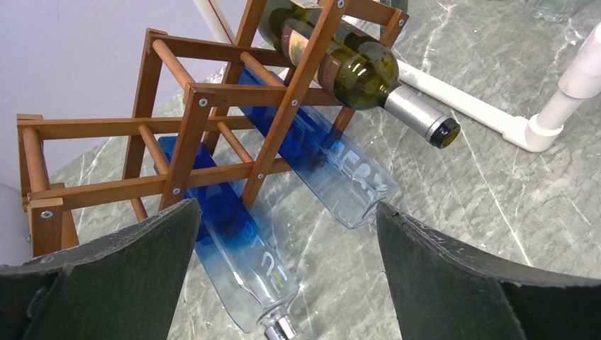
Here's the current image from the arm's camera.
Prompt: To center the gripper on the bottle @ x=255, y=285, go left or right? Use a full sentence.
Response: To reach the bottle @ x=255, y=285, the hand has to go left.

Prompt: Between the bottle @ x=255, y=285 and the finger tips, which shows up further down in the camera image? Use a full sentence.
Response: The bottle @ x=255, y=285 is further down in the camera image.

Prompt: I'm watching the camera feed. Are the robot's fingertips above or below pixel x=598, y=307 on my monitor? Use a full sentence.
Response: The robot's fingertips appear above pixel x=598, y=307 in the shot.

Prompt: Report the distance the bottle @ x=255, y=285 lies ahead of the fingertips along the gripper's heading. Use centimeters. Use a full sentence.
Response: Ignoring sideways offset, the bottle @ x=255, y=285 is ahead of the fingertips along the tool axis by 2.5 centimeters.

